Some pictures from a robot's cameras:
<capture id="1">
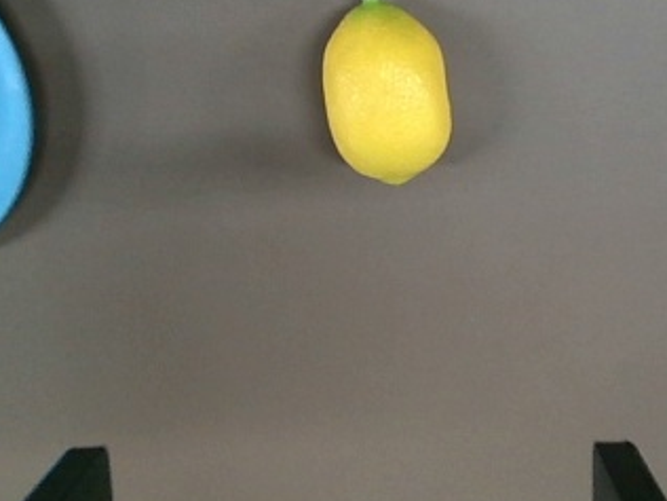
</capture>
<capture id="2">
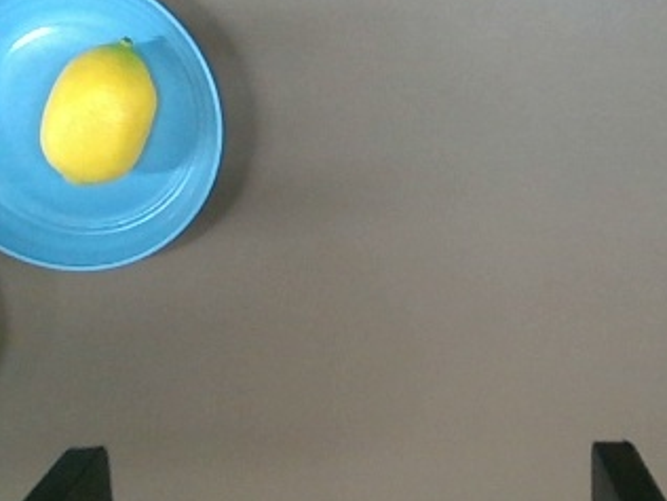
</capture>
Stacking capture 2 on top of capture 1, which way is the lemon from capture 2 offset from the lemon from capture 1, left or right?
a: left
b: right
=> a
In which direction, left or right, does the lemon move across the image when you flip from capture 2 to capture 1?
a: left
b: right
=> b
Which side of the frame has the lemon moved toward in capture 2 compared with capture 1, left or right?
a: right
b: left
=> b
